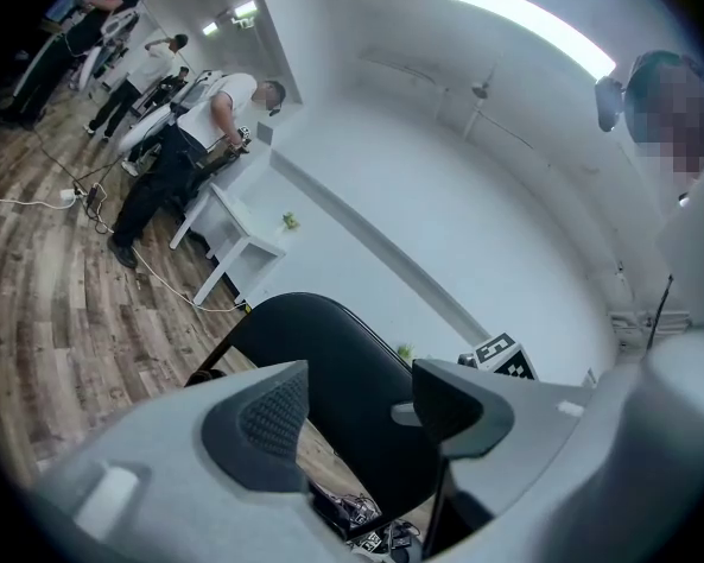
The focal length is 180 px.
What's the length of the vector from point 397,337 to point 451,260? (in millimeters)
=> roughly 852 millimeters
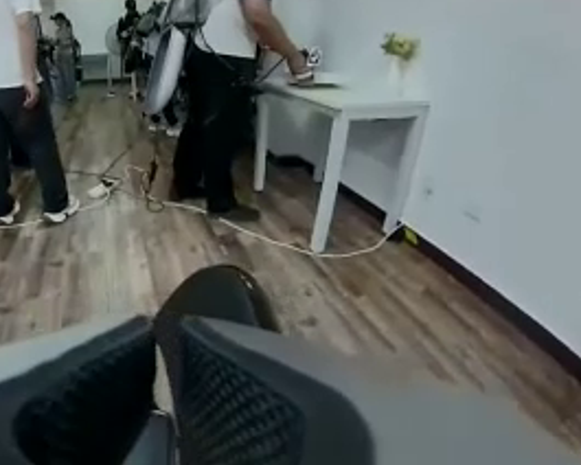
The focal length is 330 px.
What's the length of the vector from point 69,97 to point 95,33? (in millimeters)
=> roughly 1488 millimeters
